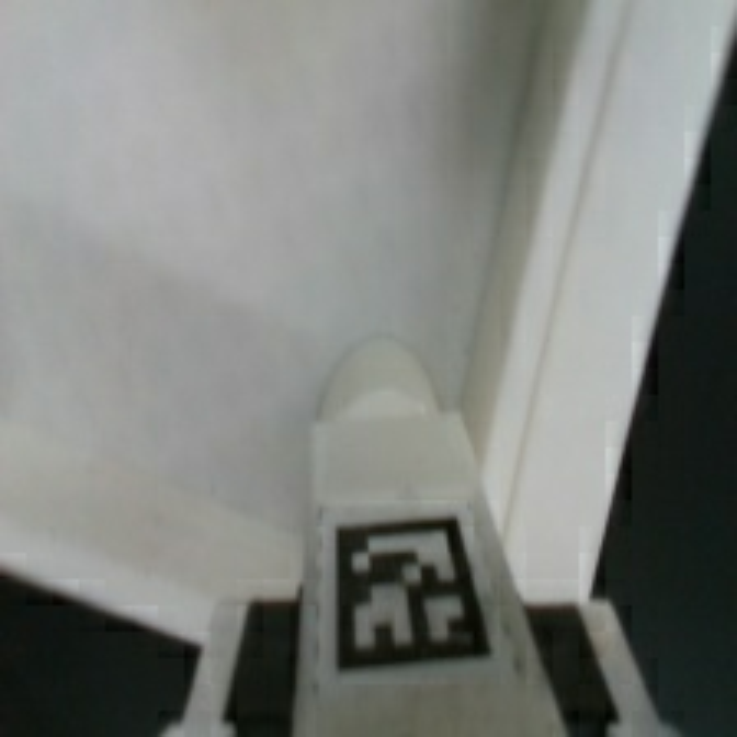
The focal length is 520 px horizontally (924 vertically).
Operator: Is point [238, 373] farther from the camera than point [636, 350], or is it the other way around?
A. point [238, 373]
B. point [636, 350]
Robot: A
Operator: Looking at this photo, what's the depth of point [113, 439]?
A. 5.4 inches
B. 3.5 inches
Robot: A
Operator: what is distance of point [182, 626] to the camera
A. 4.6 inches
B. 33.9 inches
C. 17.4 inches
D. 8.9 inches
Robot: A
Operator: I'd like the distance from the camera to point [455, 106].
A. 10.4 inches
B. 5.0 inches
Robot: B
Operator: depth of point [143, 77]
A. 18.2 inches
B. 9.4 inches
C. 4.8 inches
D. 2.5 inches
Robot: C
